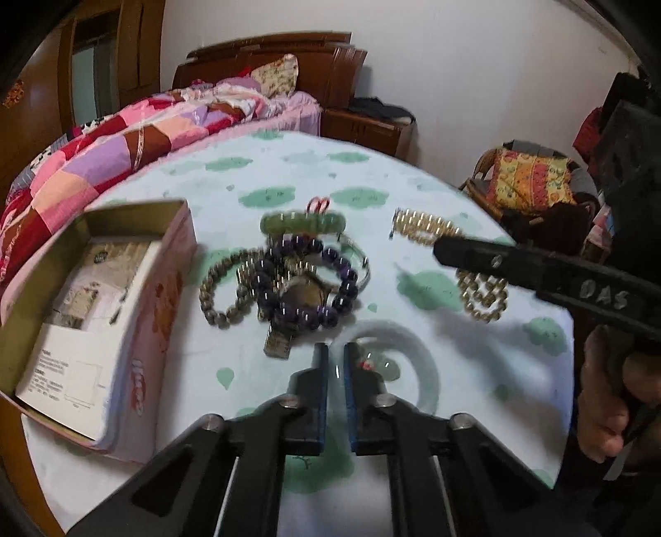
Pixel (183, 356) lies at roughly 14 cm from the camera.
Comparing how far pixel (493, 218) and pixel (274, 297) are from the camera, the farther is pixel (493, 218).
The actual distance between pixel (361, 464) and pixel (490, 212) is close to 101 cm.
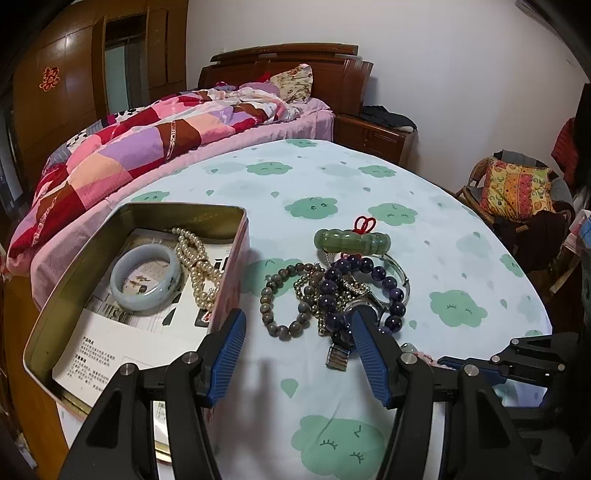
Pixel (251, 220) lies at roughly 26 cm from the camera.
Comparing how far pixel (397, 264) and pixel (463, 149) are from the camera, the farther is pixel (463, 149).
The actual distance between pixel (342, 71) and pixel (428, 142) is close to 87 cm.
